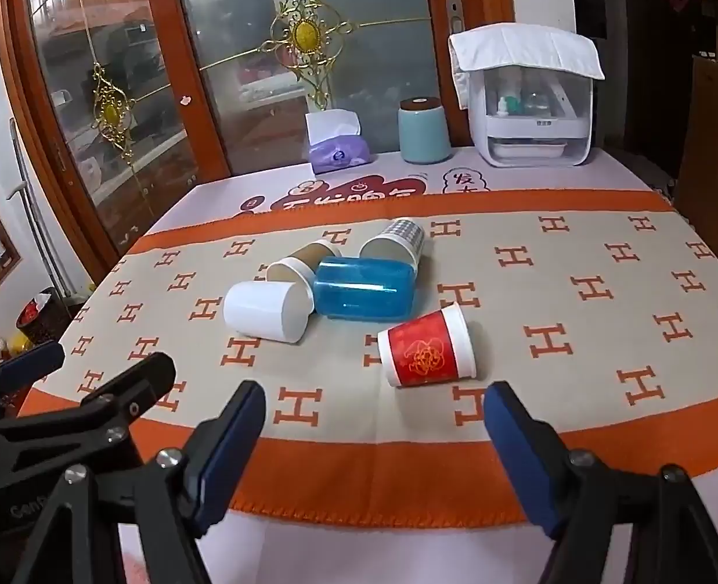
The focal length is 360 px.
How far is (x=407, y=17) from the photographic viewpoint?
0.624 meters

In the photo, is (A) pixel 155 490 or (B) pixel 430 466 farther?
(B) pixel 430 466

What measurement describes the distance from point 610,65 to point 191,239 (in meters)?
3.426

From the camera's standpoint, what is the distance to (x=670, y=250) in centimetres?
38.1

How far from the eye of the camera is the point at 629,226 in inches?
17.35

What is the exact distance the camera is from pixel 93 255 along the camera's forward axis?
3.805 feet

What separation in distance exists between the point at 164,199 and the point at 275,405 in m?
1.058

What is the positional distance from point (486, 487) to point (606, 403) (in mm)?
139

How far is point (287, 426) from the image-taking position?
12.40 inches

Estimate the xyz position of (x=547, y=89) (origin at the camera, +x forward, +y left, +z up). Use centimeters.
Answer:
(53.4, -36.1, 39.4)

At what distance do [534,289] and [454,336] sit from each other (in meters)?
0.169

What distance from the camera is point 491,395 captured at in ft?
0.358

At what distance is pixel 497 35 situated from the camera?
1.600 ft

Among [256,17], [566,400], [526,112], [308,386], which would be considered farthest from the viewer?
[256,17]

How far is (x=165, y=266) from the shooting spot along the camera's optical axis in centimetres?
59.8

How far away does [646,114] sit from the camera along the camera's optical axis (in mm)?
2038

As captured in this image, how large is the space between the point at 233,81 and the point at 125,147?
46.7cm

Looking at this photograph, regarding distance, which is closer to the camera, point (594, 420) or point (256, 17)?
point (594, 420)

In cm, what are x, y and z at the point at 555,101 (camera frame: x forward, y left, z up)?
(54.4, -38.1, 37.3)

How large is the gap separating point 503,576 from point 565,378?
0.192 m

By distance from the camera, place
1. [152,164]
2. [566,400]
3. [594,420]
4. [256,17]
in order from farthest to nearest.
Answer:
1. [152,164]
2. [256,17]
3. [566,400]
4. [594,420]

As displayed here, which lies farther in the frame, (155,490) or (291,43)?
(291,43)

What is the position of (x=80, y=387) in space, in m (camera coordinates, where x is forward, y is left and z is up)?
(0.396, 0.419, -0.141)
